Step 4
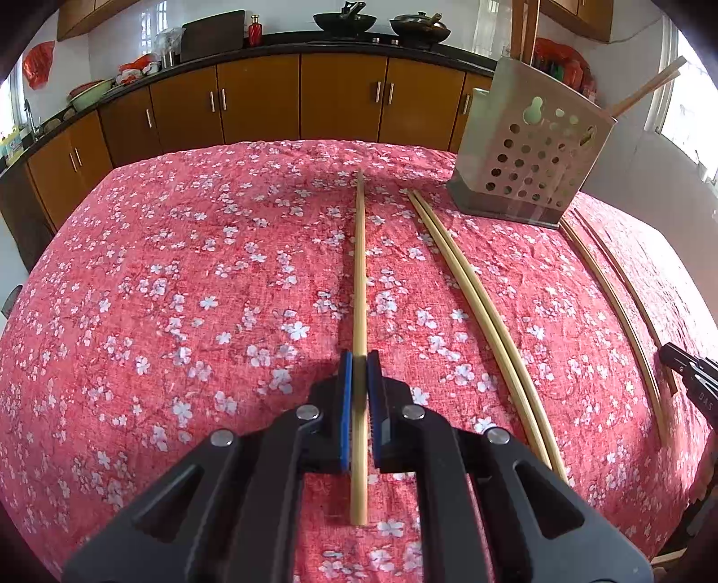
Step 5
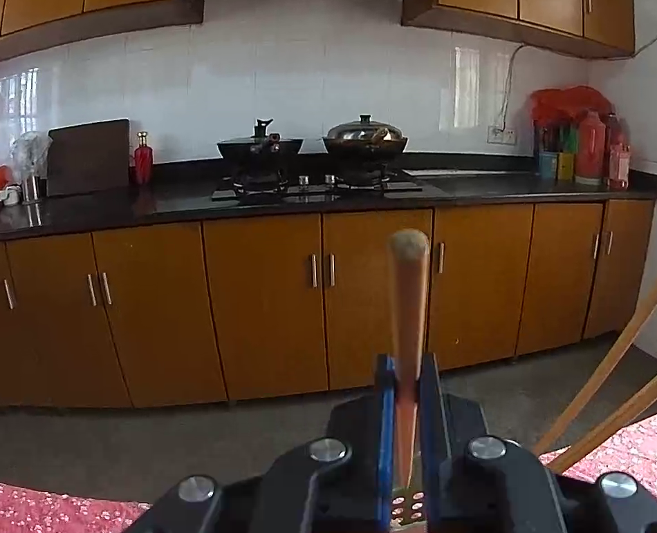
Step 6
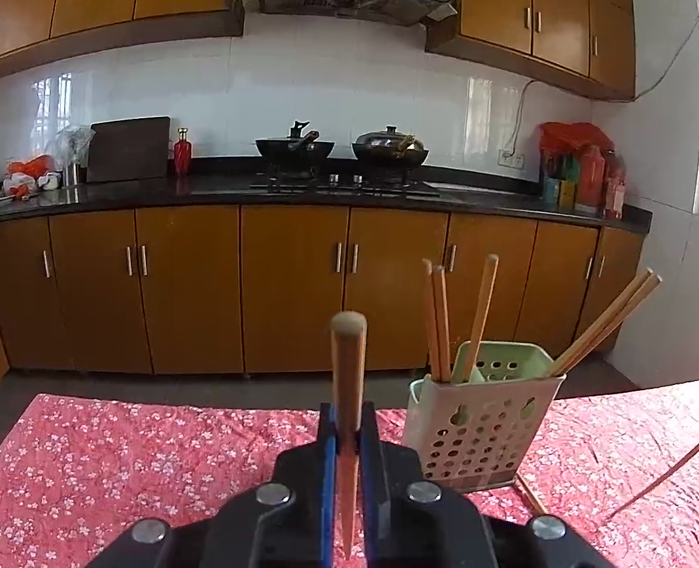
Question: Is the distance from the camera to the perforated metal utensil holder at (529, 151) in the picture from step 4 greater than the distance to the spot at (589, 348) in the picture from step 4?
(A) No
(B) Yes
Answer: B

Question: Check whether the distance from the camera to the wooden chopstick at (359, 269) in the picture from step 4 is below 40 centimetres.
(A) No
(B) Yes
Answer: B

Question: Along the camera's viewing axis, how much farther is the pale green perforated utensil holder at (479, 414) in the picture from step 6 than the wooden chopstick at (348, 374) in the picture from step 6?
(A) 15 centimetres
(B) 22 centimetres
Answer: B

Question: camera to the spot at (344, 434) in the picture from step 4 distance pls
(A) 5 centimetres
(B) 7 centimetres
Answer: B

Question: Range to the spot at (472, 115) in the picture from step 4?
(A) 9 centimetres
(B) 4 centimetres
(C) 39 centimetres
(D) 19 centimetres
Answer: D

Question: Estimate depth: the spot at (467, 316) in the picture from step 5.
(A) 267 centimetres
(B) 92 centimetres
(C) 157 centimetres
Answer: C

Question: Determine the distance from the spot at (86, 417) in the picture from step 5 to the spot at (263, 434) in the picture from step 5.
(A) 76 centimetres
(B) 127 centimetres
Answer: A

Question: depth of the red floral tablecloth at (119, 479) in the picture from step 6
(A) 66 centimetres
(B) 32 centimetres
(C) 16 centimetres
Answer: B

